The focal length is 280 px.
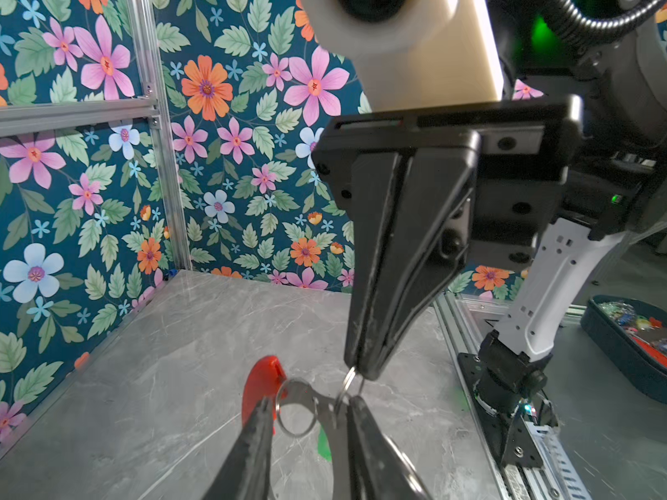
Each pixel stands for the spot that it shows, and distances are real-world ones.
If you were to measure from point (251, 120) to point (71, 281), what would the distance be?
476 mm

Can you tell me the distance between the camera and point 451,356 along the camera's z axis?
0.621 metres

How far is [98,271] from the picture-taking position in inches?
20.90

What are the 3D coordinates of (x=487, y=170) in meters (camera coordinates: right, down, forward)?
(0.064, -0.031, 0.123)

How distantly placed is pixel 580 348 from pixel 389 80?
33.08 inches

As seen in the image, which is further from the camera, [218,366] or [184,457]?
[218,366]

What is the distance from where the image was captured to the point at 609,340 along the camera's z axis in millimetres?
680

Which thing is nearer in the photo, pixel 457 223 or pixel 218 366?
pixel 457 223

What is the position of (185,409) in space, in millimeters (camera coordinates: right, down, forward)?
(-248, 250, 446)

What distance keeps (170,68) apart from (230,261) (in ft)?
1.540

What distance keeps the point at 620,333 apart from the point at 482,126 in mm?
809

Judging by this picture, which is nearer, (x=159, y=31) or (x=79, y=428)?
(x=79, y=428)

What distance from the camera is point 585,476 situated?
454mm

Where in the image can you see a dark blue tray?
(664, 381)

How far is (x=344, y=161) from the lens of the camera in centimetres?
13.6

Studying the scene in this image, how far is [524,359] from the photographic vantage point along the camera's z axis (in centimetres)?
42.4

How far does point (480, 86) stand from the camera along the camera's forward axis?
111 millimetres

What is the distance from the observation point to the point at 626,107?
0.739 feet
